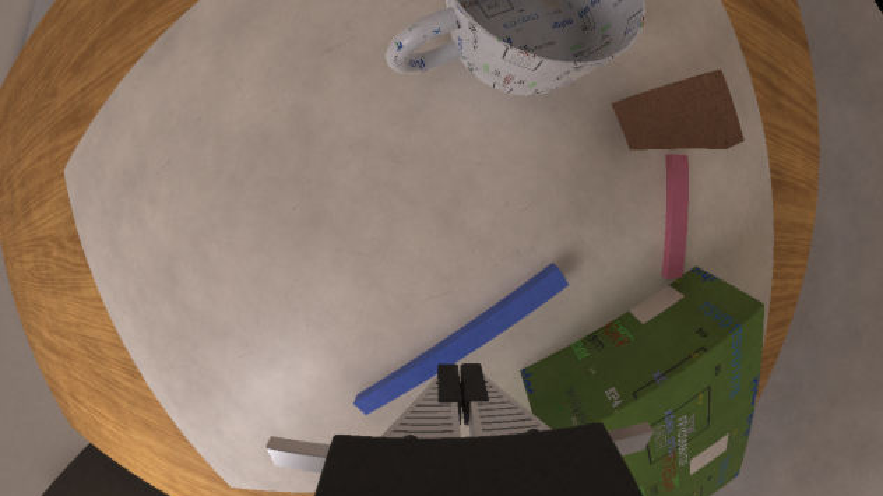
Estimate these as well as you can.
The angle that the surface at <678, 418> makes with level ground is 0 degrees.
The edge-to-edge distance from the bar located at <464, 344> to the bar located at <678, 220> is 75 mm.
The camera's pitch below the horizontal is 76 degrees.
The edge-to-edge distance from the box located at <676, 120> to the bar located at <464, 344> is 84 mm.
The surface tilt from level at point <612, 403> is 89 degrees.
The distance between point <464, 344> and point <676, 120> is 165 mm.
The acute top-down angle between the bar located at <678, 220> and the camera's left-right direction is 84 degrees.
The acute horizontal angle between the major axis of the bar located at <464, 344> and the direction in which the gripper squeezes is 39 degrees.
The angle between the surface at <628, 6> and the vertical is 1 degree.
